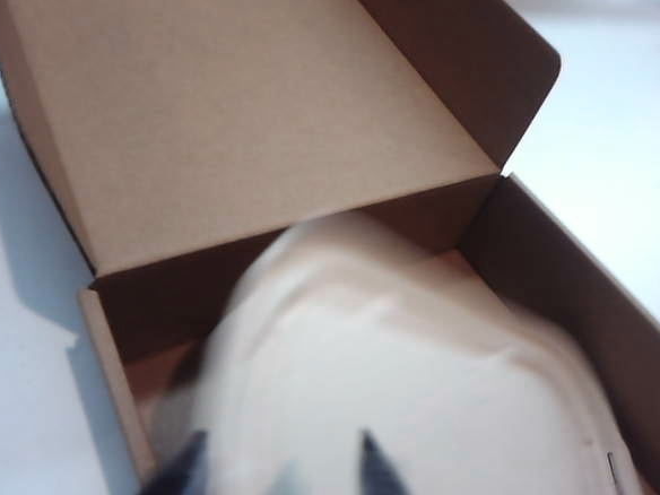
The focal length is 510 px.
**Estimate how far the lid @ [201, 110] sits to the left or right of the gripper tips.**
5.1 cm left, roughly.

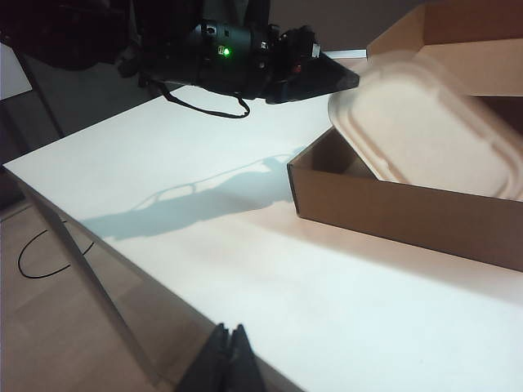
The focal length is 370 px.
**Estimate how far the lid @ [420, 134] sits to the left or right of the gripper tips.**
14.7 cm right, roughly.

